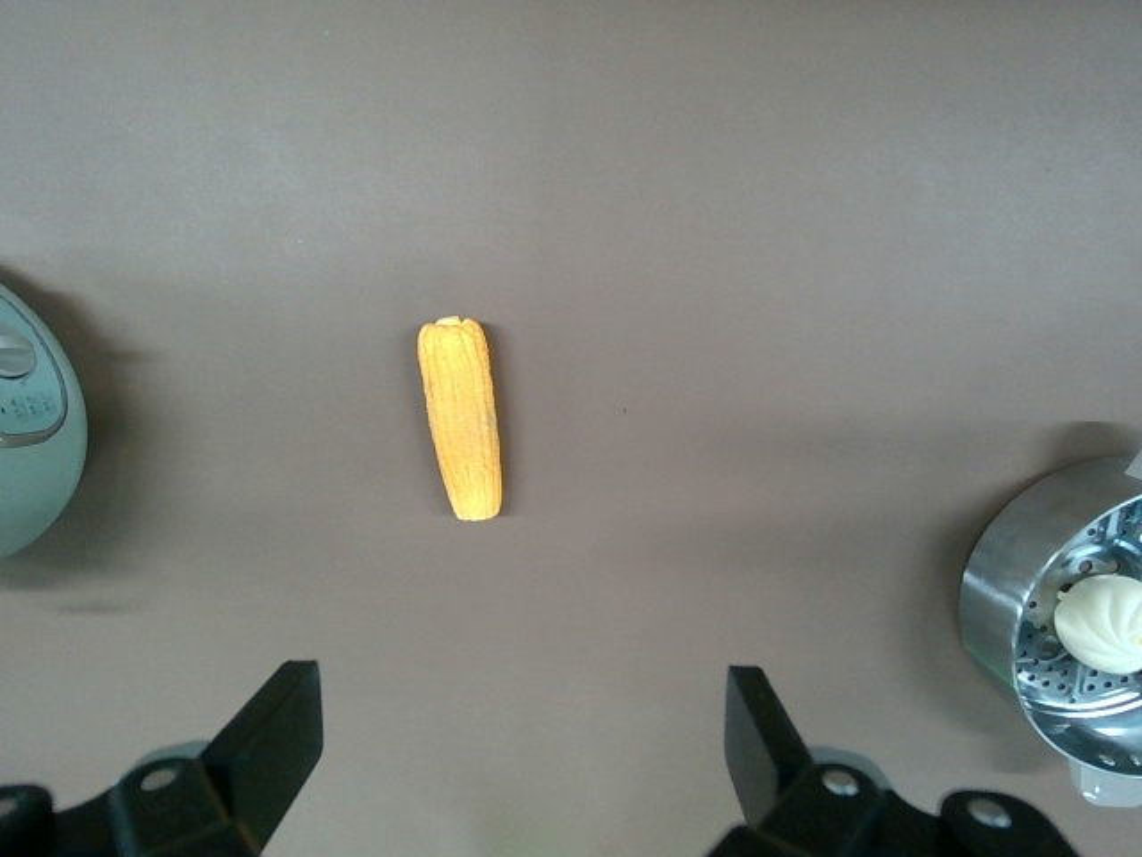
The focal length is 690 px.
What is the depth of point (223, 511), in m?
0.56
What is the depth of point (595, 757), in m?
0.61
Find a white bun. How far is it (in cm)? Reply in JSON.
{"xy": [1103, 620], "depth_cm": 54.0}
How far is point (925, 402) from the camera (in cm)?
54.0
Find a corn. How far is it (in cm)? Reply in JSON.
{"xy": [461, 420], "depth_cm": 50.0}
